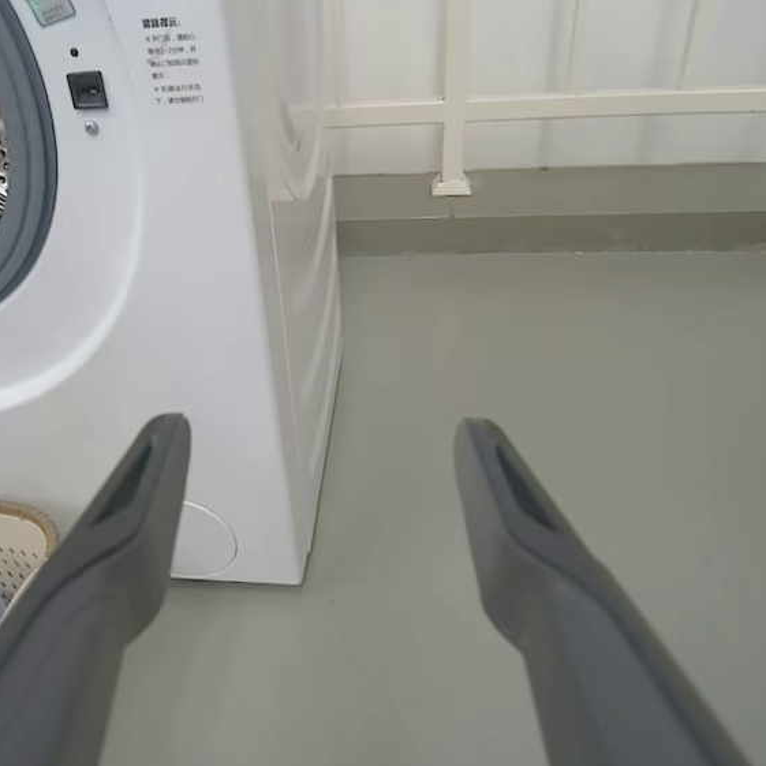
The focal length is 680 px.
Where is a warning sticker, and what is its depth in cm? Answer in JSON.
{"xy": [171, 41], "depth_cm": 35.8}
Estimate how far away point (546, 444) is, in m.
0.742
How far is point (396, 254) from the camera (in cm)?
118.5
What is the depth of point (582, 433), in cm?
75.5
